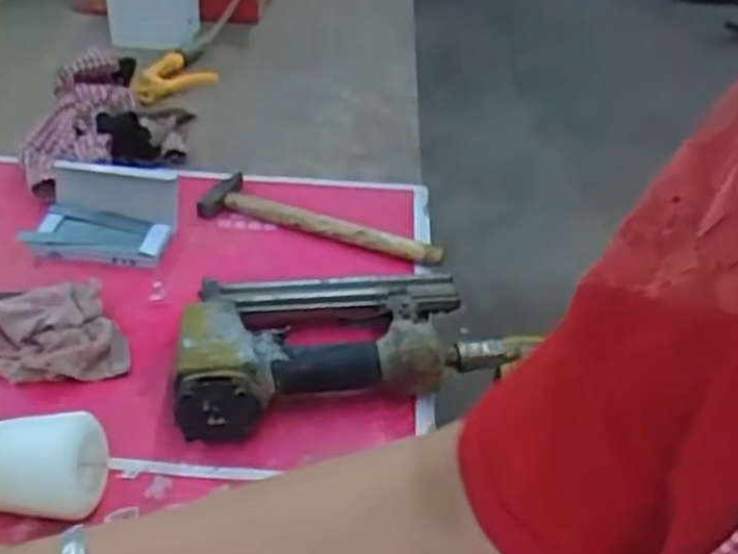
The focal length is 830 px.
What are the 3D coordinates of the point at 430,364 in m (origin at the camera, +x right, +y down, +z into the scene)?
(0.043, 0.063, 0.595)

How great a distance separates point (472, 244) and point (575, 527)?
1792 millimetres

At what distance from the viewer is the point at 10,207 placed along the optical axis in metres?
0.825

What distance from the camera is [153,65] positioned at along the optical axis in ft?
3.602

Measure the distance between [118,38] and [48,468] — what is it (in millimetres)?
892

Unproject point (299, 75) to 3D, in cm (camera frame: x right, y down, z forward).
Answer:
(-10.2, -29.3, 119.9)

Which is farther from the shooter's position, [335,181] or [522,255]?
[522,255]

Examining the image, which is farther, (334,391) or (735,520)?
(334,391)

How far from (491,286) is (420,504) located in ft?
5.683

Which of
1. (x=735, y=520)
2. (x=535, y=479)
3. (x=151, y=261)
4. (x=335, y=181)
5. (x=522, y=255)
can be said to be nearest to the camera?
(x=735, y=520)

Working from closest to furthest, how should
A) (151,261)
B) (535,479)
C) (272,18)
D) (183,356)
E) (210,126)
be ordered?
(535,479) → (183,356) → (151,261) → (210,126) → (272,18)

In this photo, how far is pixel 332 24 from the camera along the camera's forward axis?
135.1 cm

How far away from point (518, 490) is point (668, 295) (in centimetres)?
9.4

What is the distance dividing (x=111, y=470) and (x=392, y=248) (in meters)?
0.337

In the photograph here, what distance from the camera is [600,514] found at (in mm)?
289

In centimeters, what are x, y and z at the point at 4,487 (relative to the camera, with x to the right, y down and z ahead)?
(-22.4, 13.0, 49.0)

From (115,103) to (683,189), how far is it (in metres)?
0.813

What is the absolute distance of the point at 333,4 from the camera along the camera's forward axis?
1.377 meters

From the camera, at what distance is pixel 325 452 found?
57.4 cm

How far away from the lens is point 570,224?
7.439 ft

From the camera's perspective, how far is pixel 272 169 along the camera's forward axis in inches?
36.50

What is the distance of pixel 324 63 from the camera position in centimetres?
125.1

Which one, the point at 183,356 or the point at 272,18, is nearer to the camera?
the point at 183,356
